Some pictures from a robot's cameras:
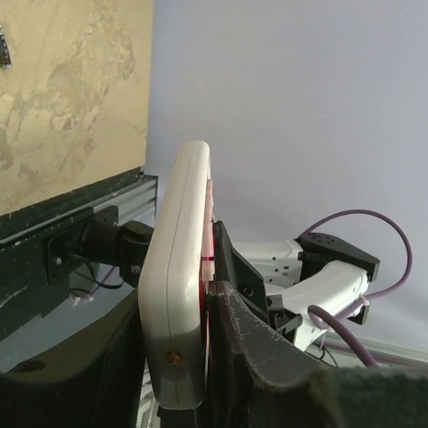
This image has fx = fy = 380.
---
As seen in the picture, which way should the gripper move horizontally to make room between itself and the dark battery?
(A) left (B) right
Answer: B
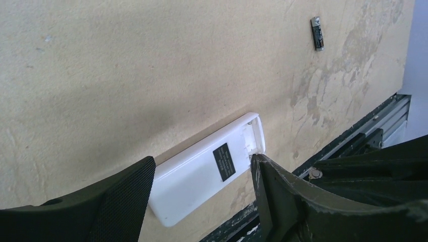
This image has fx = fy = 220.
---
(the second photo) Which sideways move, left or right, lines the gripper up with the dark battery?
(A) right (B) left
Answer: A
